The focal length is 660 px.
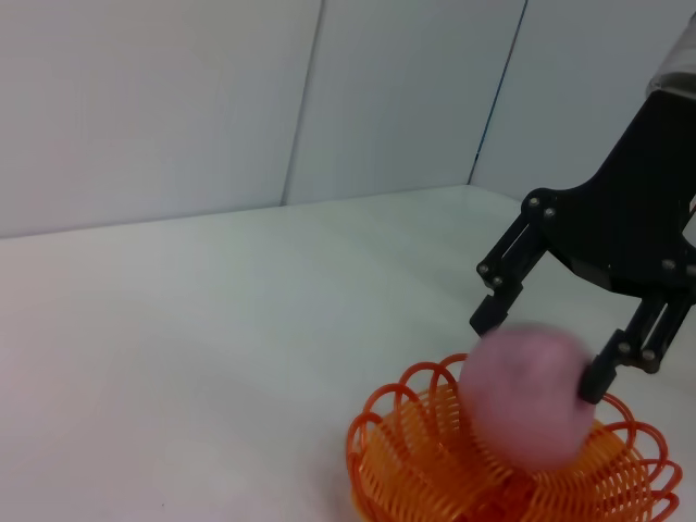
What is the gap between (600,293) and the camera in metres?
0.62

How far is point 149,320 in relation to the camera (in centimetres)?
39.2

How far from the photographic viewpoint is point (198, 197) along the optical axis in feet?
1.83

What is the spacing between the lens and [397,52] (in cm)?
65.5

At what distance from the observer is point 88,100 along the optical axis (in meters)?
0.45

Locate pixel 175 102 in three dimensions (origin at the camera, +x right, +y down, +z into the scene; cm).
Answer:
(-12.3, -12.1, 49.9)

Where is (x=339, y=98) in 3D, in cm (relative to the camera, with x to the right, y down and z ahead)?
(0.0, -15.6, 62.4)

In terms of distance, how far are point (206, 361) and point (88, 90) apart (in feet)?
0.69

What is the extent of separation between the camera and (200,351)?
373mm

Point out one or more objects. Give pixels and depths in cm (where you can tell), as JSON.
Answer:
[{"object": "basket", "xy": [435, 456], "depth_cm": 30.9}, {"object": "peach", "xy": [527, 394]}]

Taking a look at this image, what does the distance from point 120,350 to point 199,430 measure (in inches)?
2.99

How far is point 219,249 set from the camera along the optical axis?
0.51 meters

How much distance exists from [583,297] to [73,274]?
1.384 feet

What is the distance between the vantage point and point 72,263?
43.7cm

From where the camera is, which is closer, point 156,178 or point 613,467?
point 613,467

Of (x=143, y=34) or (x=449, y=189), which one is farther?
(x=449, y=189)

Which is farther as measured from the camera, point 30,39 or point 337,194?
point 337,194

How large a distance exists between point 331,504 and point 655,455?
0.21 metres
